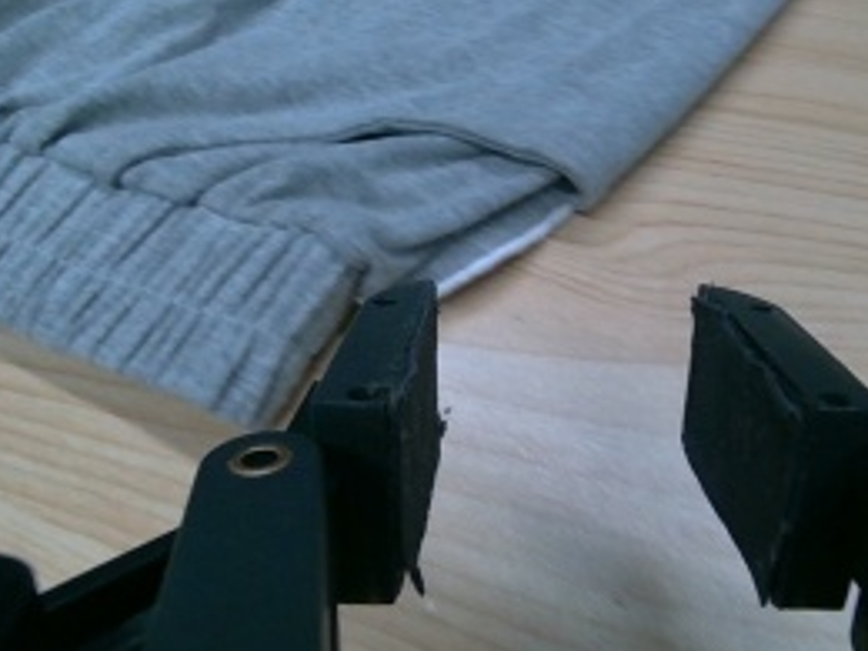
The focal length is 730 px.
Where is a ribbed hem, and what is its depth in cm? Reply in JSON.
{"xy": [195, 298], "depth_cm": 15.0}
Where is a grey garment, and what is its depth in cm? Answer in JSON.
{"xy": [171, 128], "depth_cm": 17.2}
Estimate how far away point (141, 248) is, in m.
0.156
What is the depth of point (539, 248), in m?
0.171
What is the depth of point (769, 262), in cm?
16.4
